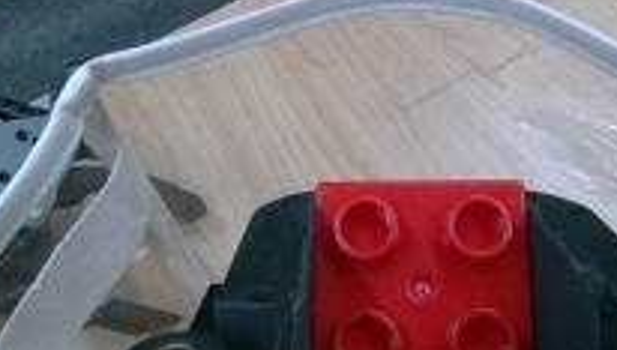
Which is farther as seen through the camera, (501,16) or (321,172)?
(321,172)

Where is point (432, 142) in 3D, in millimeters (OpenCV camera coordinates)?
(78, -20, 401)

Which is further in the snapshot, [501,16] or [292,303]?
[501,16]

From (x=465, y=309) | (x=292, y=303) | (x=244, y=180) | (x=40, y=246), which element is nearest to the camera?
(x=292, y=303)

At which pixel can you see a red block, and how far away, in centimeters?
(420,285), 10.0 centimeters

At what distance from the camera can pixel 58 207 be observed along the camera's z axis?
1.147ft

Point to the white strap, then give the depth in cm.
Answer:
(64, 300), 21.7 cm

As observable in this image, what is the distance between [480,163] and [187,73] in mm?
212

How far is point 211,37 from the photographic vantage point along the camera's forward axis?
0.655 feet

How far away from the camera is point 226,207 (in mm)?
405

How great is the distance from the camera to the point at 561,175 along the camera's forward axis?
37.5cm

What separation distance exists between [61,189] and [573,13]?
1.115 ft

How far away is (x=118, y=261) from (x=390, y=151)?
0.217m

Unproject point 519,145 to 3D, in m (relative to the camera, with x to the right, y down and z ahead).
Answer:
(0.129, -0.018, 0.389)

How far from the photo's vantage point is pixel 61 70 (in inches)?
54.39

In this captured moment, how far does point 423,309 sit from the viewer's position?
99 millimetres

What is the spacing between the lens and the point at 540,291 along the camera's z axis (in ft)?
0.297

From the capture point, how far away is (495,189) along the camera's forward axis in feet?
0.336
